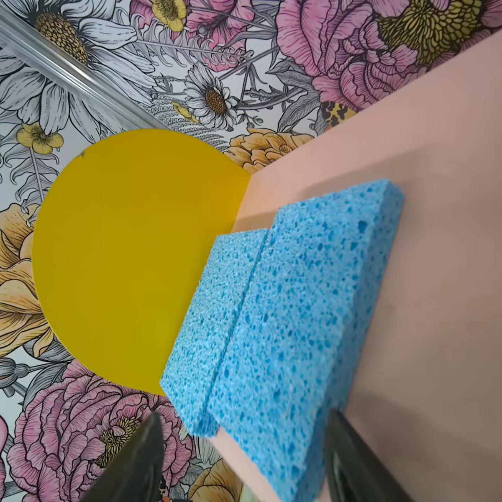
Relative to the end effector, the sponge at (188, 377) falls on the left.
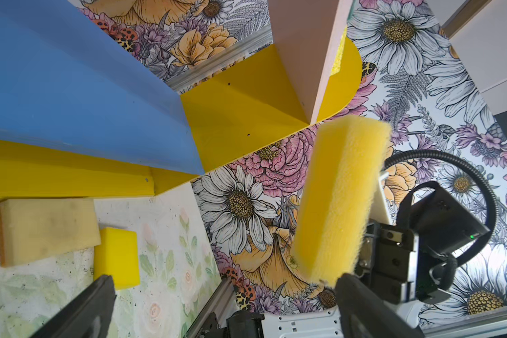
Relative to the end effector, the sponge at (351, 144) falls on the right.
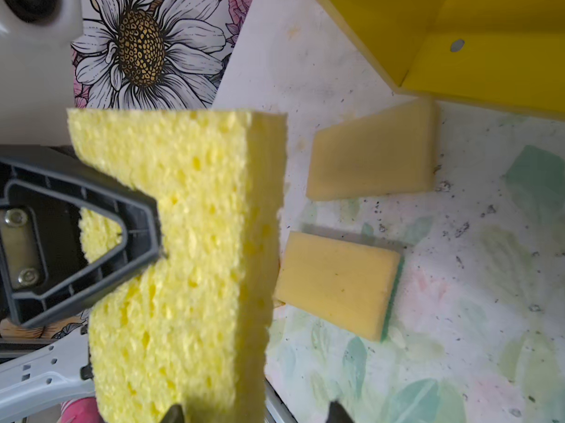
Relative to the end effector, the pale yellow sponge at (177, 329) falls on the left.
